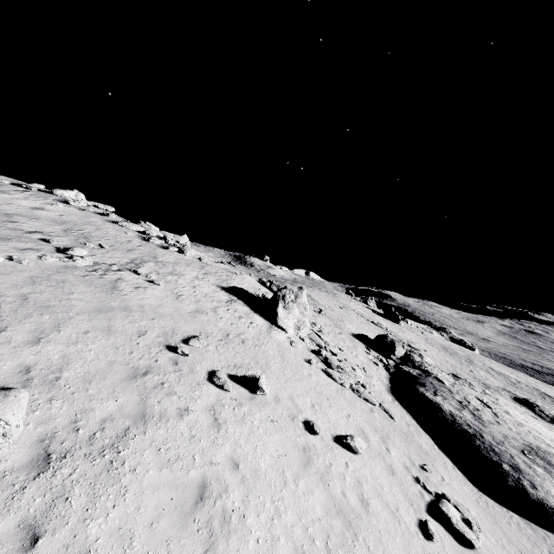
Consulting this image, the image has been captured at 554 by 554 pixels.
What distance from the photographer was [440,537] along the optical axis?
28.1 ft

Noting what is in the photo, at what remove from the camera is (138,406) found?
7633 mm

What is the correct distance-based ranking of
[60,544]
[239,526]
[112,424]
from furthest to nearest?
[112,424] → [239,526] → [60,544]

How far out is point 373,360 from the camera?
23578mm

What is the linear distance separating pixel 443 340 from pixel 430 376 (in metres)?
48.4

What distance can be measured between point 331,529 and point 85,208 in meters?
27.8

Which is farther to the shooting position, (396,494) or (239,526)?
(396,494)

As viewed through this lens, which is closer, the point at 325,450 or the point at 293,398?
the point at 325,450

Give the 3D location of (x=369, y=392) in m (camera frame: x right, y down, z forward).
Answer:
(5.60, 7.01, 16.81)

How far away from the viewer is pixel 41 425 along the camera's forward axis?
605 cm

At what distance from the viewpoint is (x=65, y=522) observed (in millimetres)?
4711

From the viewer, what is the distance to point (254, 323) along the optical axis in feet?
56.4

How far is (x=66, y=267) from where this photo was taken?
13.7m

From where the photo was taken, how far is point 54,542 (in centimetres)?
443

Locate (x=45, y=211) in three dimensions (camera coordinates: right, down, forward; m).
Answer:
(-16.48, -4.65, 19.72)

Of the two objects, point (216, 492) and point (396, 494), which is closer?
point (216, 492)

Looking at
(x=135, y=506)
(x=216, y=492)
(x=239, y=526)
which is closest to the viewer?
(x=135, y=506)

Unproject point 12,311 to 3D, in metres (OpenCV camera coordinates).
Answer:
(-8.70, 1.13, 9.12)

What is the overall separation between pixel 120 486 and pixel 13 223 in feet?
57.6

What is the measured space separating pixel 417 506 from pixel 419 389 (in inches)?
463

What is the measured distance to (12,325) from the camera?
27.9ft

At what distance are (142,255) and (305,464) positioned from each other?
1662 centimetres

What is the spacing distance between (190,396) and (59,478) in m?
3.91
